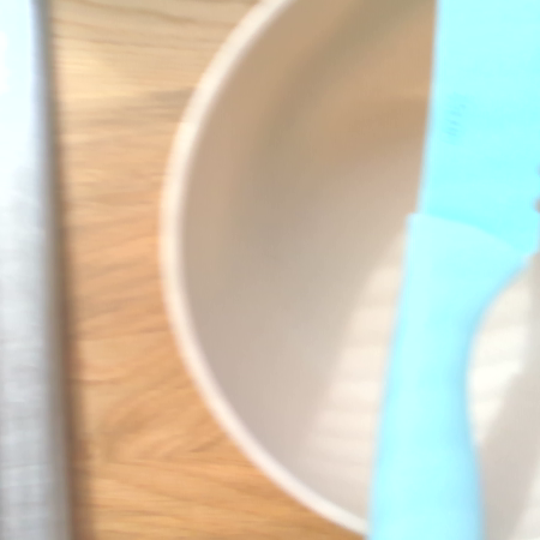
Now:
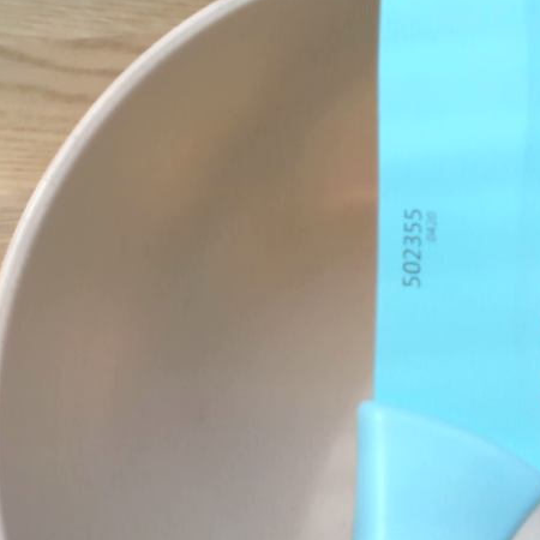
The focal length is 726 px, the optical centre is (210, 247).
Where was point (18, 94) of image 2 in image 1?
[137, 17]
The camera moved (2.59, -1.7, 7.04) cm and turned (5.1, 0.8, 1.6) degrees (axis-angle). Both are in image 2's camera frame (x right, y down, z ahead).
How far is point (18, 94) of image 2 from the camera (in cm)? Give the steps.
Same point in image 1: (137, 17)
Lens distortion: small
Without the rotation = (137, 17) rotated by (-5.1, -0.8, -1.6) degrees = (123, 88)
Disparity in x = 123 - 18 = 105 px
Pixels from centre = 123 - 210 = -87 px
Depth = (focal length · move right - pixels from centre · move ahead) / disparity = (726 · 2.59 - (-87) · 7.04) / 105 = (1880.34 - (-612.48)) / 105 = 2492.82 / 105 = 23.7 cm
